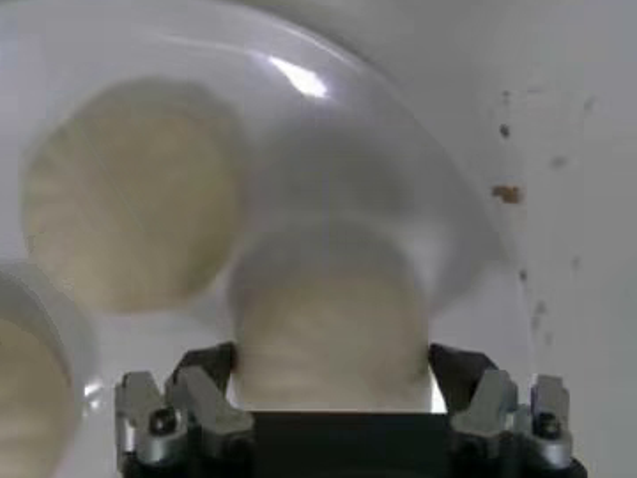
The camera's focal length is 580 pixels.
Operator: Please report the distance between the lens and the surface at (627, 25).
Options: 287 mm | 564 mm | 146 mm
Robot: 287 mm
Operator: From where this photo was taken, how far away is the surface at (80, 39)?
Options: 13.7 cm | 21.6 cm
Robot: 21.6 cm
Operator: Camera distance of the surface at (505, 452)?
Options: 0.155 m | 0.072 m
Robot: 0.155 m
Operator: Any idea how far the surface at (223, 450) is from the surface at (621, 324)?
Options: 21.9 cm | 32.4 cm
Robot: 21.9 cm
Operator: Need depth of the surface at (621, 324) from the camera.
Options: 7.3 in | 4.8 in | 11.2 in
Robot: 11.2 in
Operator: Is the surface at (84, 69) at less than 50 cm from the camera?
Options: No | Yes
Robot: Yes
